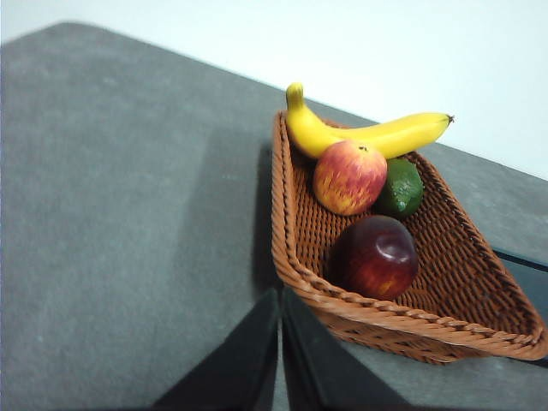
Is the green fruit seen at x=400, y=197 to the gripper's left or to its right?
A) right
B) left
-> A)
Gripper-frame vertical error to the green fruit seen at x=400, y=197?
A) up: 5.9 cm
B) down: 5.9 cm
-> B)
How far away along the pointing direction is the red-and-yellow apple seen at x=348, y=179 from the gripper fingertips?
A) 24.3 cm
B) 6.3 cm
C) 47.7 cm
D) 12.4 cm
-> A)
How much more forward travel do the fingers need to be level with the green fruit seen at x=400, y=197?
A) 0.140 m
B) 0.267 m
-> B)
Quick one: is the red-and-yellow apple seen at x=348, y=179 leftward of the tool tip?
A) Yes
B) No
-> B)
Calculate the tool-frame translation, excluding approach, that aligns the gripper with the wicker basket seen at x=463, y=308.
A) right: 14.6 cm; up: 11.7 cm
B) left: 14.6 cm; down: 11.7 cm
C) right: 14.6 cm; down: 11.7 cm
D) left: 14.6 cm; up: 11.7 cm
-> C)
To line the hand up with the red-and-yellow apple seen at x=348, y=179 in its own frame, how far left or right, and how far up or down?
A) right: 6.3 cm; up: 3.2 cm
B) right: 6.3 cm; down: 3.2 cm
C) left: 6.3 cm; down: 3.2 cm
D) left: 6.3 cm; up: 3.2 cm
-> B)
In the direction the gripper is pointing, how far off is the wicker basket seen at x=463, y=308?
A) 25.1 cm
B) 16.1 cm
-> B)
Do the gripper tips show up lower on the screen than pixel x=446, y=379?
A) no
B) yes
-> A)
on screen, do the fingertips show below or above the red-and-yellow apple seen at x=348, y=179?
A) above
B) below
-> B)
